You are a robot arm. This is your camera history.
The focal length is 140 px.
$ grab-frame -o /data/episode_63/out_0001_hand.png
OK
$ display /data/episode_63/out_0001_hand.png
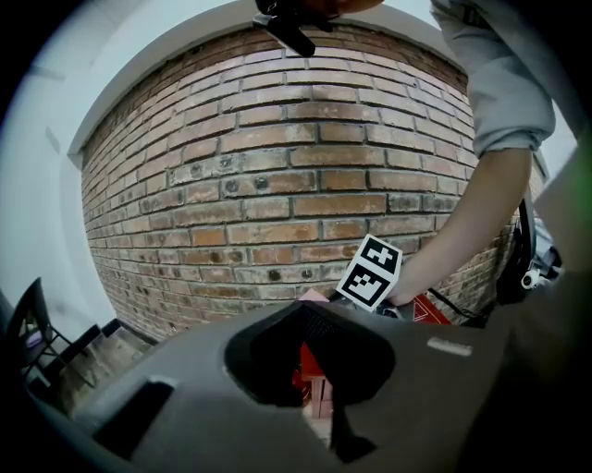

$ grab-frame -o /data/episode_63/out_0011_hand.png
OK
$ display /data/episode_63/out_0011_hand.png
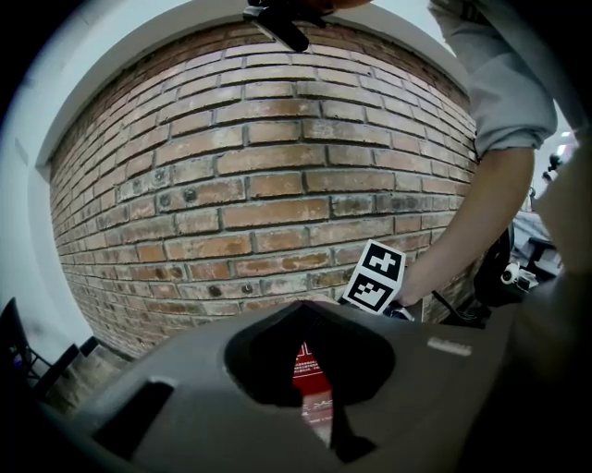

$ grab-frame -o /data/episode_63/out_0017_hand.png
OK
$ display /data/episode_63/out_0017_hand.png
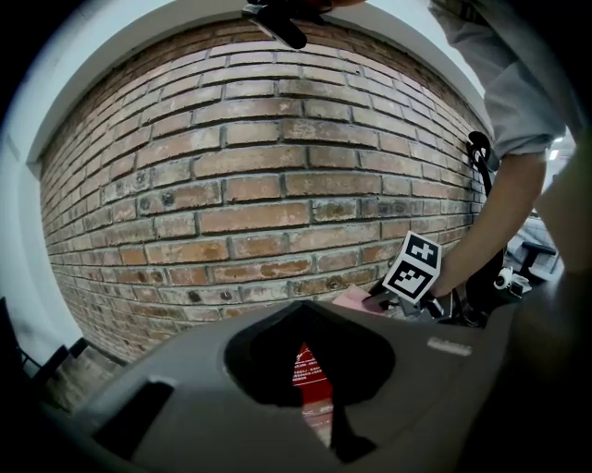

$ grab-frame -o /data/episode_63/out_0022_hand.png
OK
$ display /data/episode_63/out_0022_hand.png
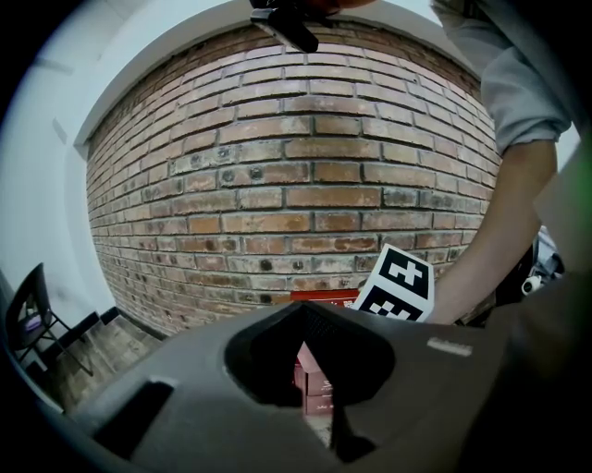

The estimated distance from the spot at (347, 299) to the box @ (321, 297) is 6.6 centimetres.
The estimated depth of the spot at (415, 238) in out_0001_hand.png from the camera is 33.4 centimetres.
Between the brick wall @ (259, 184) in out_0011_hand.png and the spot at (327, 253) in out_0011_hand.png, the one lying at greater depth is the spot at (327, 253) in out_0011_hand.png.
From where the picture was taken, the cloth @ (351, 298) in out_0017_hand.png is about 29.7 centimetres away.
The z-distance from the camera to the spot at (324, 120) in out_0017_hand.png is 25.5 centimetres.
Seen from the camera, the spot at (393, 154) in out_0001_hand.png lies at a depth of 28.6 centimetres.
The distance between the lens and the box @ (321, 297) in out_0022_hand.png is 33.5 centimetres.
